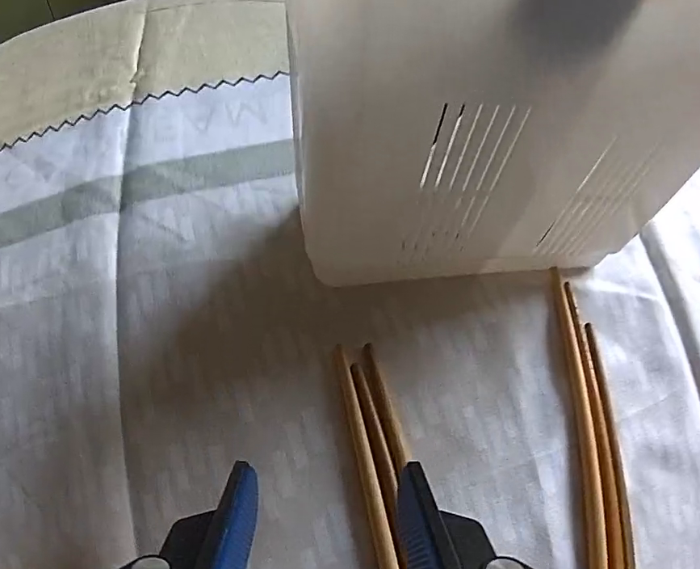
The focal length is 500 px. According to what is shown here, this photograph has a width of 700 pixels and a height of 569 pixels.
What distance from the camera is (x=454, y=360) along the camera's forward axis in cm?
18.2

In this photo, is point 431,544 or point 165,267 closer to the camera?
point 431,544

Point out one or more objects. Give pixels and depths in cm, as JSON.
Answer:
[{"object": "round table", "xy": [48, 312], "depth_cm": 17.9}, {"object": "white slotted basket", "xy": [492, 110], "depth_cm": 11.2}, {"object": "dark fork", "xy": [588, 5], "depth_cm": 8.2}]

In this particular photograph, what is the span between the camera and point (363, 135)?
0.117m

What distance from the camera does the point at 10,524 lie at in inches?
5.42

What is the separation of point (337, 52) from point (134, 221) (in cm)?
14.2

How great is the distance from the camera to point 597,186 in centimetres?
14.4

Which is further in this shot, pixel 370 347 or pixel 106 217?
pixel 106 217

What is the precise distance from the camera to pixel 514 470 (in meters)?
0.164

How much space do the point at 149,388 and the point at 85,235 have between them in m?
0.080

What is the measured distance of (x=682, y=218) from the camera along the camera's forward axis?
230 mm

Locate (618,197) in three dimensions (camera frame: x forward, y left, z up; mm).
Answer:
(151, -91, 32)

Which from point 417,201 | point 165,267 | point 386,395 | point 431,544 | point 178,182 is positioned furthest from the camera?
point 178,182

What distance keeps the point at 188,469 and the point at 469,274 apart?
129mm

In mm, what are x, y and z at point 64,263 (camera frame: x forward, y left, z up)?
(190, 122, 12)

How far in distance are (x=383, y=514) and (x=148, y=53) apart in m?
0.275

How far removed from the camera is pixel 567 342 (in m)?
0.187

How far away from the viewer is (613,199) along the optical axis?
0.153 metres
